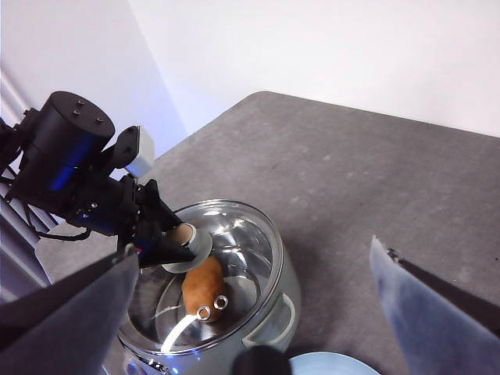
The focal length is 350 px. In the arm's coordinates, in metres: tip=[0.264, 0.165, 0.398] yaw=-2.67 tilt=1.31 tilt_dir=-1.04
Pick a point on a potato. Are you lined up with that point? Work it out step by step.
Potato: pixel (201, 285)
Going straight down, the gripper lands: below the image
Gap right in the image: about -0.124 m
Gap up in the image: about 0.205 m
Image right, in the arm's axes = (cos(yaw), sin(yaw)) = (cos(-2.67), sin(-2.67)) = (-0.891, -0.454)
Image up, in the arm's axes = (-sin(yaw), cos(yaw)) = (0.454, -0.891)
Move = gap right * image right + gap up * image up = -0.124 * (-0.891, -0.454) + 0.205 * (0.454, -0.891) = (0.204, -0.126) m
Target = tip + move = (0.264, 0.165) + (0.204, -0.126) = (0.468, 0.039) m
Distance to move = sqrt(0.204^2 + (-0.126)^2) = 0.240 m
Lined up (within 0.02 m)? 0.240 >= 0.02, so no
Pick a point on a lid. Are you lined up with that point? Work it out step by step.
Lid: pixel (246, 249)
Going straight down, the gripper lands: below the image
Gap right in the image: about -0.072 m
Gap up in the image: about 0.294 m
Image right, in the arm's axes = (cos(yaw), sin(yaw)) = (cos(-2.67), sin(-2.67)) = (-0.891, -0.454)
Image up, in the arm's axes = (-sin(yaw), cos(yaw)) = (0.454, -0.891)
Move = gap right * image right + gap up * image up = -0.072 * (-0.891, -0.454) + 0.294 * (0.454, -0.891) = (0.198, -0.229) m
Target = tip + move = (0.264, 0.165) + (0.198, -0.229) = (0.462, -0.064) m
Distance to move = sqrt(0.198^2 + (-0.229)^2) = 0.303 m
Lined up (within 0.02 m)? 0.303 >= 0.02, so no
